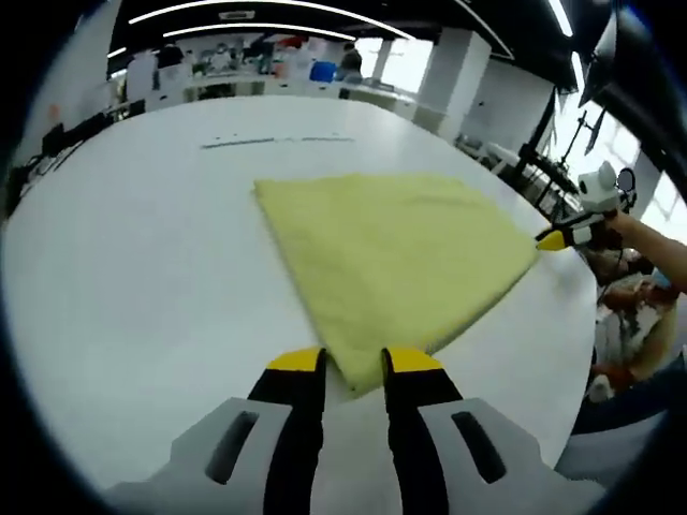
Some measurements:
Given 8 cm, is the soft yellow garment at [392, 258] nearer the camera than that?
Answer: No
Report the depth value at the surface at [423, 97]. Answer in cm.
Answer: The surface at [423, 97] sits about 345.6 cm away.
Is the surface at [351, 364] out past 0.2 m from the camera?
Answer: No
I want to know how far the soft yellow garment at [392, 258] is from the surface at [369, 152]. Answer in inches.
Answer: The distance is about 10.5 in.
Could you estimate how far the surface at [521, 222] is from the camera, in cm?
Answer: Somewhere near 36.6 cm.
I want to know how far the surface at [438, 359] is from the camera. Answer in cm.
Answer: 13.7 cm from the camera.
